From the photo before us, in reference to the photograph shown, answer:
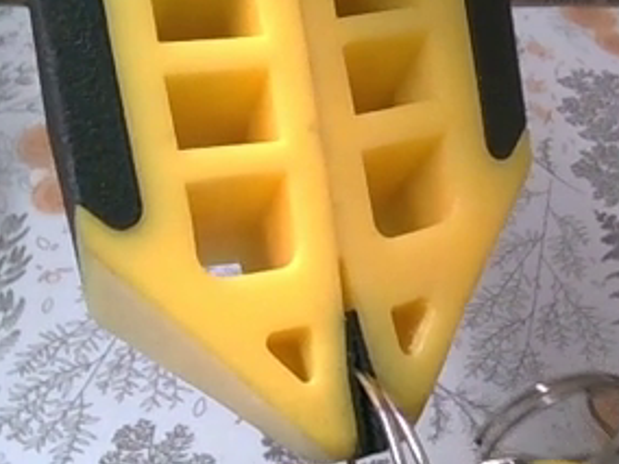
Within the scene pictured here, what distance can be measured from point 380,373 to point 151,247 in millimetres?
29

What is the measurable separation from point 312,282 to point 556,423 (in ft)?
1.042

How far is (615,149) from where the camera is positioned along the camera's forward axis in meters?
0.518

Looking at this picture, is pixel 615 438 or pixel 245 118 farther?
pixel 615 438

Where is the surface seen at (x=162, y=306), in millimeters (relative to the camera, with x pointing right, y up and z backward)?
(-14, -7, -87)

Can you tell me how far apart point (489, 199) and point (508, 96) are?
12 mm

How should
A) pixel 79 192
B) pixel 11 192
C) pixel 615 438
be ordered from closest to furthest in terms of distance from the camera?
pixel 79 192
pixel 615 438
pixel 11 192

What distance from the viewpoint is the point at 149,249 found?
0.282 ft

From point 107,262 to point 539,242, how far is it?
398 mm

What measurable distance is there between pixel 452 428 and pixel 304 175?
0.998ft

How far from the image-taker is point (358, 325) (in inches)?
3.73

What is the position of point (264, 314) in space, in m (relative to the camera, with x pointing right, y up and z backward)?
(-0.004, -0.008, -0.089)

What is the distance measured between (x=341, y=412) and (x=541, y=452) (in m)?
0.298

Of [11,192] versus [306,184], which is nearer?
[306,184]

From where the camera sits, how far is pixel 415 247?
95 millimetres

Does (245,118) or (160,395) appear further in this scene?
(160,395)

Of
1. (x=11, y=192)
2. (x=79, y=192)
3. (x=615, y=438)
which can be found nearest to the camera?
(x=79, y=192)

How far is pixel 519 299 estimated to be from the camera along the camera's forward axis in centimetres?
42.6

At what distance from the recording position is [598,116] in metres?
0.542

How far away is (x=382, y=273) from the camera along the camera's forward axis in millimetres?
94

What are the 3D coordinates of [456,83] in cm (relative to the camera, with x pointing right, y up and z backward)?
(1.7, 1.7, -9.6)

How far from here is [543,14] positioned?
630 mm

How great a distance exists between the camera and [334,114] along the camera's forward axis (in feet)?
0.301
